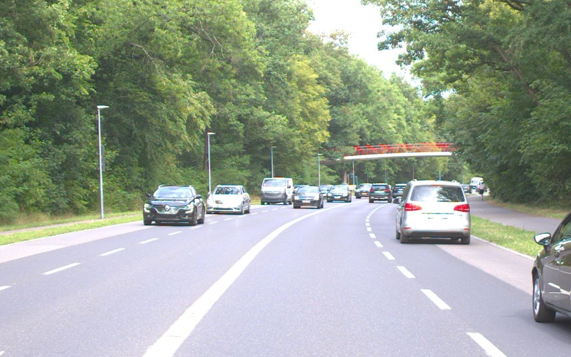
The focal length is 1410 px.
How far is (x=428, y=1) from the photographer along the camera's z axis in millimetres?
74627

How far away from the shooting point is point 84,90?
65903 millimetres

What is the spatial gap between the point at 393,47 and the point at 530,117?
29.4 ft

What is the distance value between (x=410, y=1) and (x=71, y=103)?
61.0 ft

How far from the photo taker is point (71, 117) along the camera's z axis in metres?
67.6

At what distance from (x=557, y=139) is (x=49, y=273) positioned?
44.0 m

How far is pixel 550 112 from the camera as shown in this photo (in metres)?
64.6

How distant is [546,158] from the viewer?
7202 centimetres

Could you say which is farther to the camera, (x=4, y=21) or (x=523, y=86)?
(x=523, y=86)

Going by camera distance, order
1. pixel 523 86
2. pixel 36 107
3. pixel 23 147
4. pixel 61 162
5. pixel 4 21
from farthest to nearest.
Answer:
pixel 523 86
pixel 61 162
pixel 36 107
pixel 23 147
pixel 4 21

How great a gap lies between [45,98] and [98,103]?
32.6 ft

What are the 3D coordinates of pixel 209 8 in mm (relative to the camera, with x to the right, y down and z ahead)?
(-3869, -8659, 72453)

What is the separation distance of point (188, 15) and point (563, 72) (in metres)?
20.5

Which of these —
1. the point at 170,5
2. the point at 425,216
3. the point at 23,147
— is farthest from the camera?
the point at 170,5

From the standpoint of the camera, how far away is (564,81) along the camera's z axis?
3003 inches

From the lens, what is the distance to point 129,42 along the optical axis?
7362 cm

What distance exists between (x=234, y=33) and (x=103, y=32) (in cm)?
673

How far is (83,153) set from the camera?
2668 inches

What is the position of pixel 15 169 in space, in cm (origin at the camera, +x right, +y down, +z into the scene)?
(-1086, -35, 5684)

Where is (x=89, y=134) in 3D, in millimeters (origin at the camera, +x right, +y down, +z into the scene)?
(-9383, -2072, 67616)

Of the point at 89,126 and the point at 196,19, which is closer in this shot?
the point at 89,126

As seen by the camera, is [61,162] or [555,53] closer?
[61,162]

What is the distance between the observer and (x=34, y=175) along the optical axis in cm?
5775
